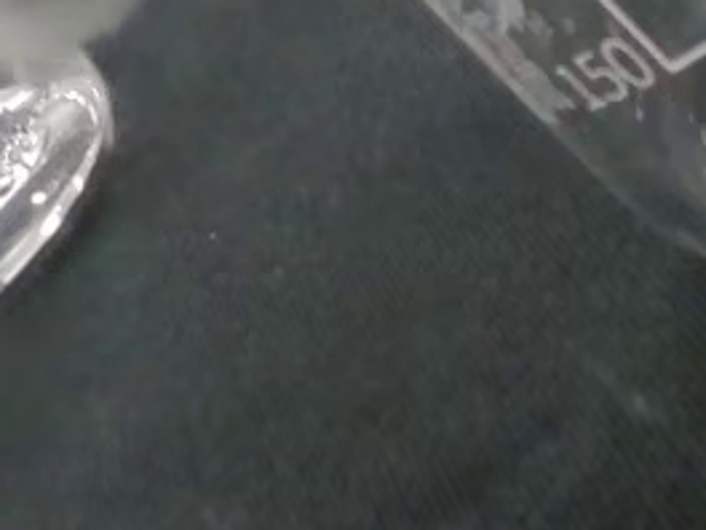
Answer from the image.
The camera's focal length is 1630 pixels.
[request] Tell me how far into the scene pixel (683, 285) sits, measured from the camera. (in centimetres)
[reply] 13.2 centimetres
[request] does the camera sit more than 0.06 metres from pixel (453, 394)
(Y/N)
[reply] Y
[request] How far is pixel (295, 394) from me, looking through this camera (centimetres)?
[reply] 15.4 centimetres
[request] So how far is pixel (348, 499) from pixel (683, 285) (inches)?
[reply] 1.3 inches
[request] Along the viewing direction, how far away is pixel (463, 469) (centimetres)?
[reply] 13.2 centimetres
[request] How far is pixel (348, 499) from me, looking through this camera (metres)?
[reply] 0.138 metres
